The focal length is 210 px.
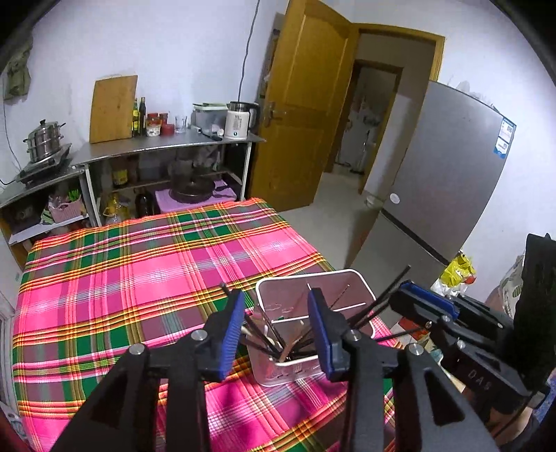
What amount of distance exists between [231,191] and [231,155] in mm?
324

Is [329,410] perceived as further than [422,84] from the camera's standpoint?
No

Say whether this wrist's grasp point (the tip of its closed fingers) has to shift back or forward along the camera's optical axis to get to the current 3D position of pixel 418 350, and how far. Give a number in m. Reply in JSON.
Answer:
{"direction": "back", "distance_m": 0.067}

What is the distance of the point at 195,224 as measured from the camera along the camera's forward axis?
514mm

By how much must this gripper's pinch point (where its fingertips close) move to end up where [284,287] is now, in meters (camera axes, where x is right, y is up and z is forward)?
(0.013, -0.025, 0.130)

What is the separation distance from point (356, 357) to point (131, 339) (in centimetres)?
33.6

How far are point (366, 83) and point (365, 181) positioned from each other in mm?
1639

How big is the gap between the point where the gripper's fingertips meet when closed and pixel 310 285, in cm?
15.2

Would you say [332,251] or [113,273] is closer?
[113,273]

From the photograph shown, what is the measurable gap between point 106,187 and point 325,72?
1790 millimetres

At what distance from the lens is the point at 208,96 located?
125.4cm

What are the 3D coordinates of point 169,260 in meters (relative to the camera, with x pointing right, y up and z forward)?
(-0.216, -0.043, 0.399)

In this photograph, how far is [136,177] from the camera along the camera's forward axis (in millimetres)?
1191

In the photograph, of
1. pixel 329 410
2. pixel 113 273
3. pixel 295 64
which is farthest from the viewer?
pixel 295 64

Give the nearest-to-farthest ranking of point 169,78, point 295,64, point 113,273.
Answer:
point 113,273
point 169,78
point 295,64

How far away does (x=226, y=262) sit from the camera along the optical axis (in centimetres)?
43.3

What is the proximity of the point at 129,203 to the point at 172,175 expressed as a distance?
39.4cm

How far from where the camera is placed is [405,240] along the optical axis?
3.147 feet

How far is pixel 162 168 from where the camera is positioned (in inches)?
50.55

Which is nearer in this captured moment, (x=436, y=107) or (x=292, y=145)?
(x=436, y=107)

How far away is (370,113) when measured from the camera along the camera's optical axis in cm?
300.7

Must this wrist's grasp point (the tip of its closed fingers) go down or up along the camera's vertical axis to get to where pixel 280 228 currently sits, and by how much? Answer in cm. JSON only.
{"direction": "up", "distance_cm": 6.2}

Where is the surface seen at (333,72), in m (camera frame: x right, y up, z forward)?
(0.477, 1.352, 1.297)

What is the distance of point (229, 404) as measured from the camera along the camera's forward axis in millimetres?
223

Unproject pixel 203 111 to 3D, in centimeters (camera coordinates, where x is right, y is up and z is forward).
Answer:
(-45.3, 81.8, 114.0)

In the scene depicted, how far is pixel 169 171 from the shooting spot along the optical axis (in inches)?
52.00

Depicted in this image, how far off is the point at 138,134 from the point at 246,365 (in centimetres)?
146.1
